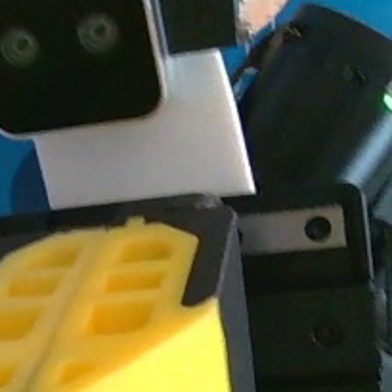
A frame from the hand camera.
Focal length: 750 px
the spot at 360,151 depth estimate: 0.236 metres
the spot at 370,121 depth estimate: 0.235 metres
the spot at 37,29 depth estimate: 0.159 metres
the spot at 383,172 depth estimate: 0.242 metres
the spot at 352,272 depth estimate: 0.172 metres
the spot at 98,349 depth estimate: 0.108 metres
